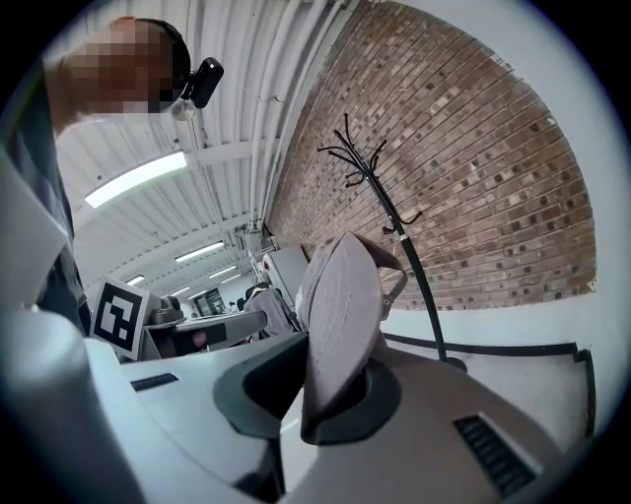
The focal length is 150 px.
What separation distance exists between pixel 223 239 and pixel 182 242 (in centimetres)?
115.6

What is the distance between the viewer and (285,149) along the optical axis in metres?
1.743

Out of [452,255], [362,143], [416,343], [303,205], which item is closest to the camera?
[452,255]

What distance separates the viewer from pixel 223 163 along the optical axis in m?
1.816

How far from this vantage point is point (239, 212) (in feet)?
10.780

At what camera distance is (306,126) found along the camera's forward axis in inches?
51.43

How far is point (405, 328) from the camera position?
123.2 cm

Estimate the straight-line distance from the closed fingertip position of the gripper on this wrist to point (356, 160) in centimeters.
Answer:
91.9

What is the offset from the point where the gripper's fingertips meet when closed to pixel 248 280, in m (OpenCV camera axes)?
(-2.139, 0.712, 4.663)

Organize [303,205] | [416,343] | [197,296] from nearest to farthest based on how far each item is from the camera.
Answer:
[416,343]
[303,205]
[197,296]

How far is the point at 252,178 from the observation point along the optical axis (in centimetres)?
197.0

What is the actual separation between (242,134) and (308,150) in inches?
38.75

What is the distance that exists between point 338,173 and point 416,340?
5.589 feet

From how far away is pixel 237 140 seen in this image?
1.565m

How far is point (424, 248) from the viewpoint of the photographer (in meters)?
0.889

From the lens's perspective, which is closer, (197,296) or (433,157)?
(433,157)

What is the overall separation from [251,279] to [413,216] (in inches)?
192.53

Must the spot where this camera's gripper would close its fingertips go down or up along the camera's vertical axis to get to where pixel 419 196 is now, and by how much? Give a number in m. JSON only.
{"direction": "up", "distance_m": 0.441}

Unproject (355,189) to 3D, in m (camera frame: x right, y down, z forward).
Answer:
(0.365, -0.584, 1.189)

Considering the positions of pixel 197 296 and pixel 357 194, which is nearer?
pixel 357 194

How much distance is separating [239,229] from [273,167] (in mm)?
2592

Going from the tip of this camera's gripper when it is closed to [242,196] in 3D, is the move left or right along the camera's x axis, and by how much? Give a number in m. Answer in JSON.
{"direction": "left", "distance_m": 1.458}

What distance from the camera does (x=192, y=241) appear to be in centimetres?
293.4

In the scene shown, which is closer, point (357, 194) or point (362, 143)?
point (362, 143)

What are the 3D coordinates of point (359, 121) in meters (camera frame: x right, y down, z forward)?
(0.350, -1.022, 0.865)

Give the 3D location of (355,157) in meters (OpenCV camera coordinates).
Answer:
(0.246, -0.582, 0.752)

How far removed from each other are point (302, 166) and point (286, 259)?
4.323 feet
